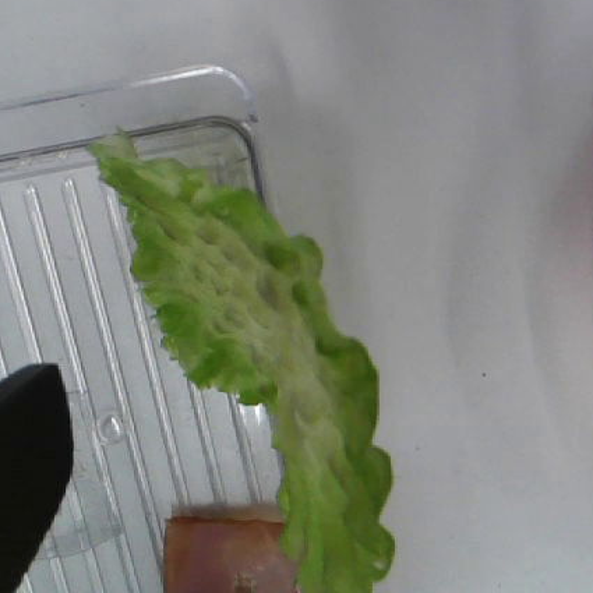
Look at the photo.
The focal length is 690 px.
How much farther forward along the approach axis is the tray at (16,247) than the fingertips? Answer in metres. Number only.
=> 0.088
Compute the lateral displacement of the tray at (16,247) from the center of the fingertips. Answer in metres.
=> 0.095 to the left
